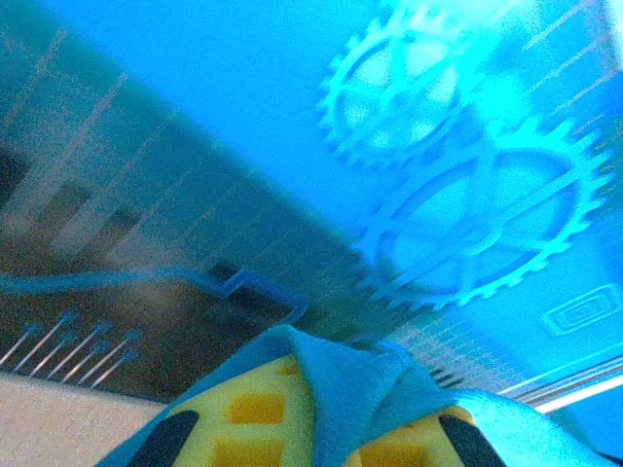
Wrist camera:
Q: distance from camera to the spot at (x=513, y=321)? I need it in cm.
A: 58.8 centimeters
Q: I want to know how far the spot at (x=115, y=419) is from the back panel at (x=146, y=118). I need it in cm.
A: 42.4 centimeters
Q: From where this photo was taken, how far away is the spot at (x=142, y=264)? I need it in cm.
A: 36.6 centimeters
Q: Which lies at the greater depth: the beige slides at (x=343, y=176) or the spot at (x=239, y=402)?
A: I can't spot any beige slides.
